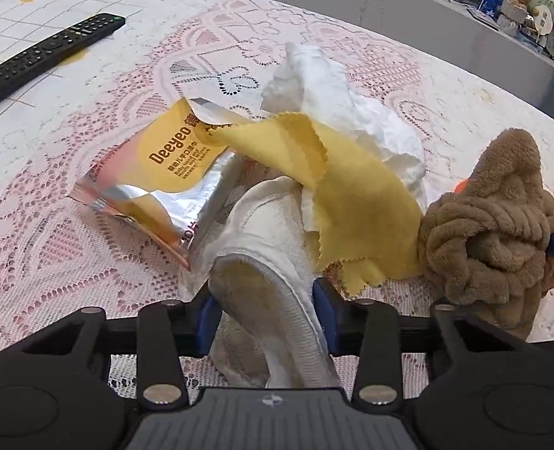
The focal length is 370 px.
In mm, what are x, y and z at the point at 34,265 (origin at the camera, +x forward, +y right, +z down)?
(169, -132, 24)

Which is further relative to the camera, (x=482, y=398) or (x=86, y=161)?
(x=86, y=161)

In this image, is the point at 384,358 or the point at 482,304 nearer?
the point at 384,358

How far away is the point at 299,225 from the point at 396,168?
0.07m

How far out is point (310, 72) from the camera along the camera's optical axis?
189 millimetres

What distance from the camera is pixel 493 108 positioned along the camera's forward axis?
16.41 inches

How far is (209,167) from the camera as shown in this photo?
0.624 feet

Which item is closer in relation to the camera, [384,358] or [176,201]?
[384,358]

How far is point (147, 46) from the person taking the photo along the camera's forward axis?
32.3 centimetres

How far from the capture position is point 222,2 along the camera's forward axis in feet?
1.42

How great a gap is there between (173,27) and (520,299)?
41.2 cm

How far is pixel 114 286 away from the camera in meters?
0.18

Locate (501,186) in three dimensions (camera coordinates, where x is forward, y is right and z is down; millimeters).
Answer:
(175, 123, -20)

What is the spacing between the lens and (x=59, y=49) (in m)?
0.28

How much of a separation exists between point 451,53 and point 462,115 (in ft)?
4.47

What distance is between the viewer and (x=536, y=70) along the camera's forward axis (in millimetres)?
1314

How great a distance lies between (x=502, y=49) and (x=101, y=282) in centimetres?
179.8
